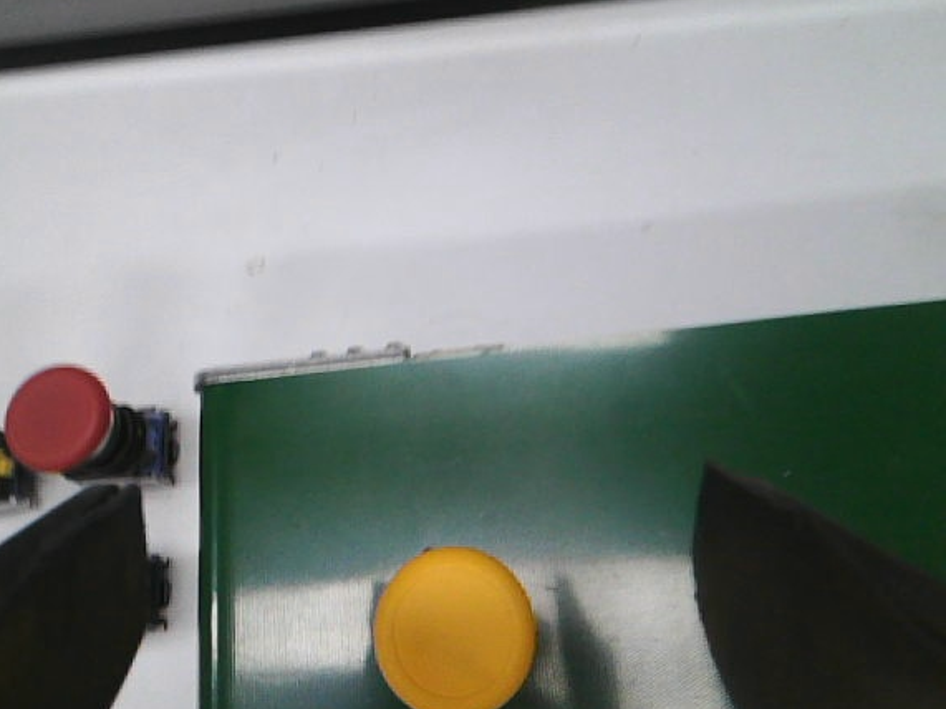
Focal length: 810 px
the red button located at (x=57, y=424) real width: 3.7 centimetres
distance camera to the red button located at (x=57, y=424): 28.3 centimetres
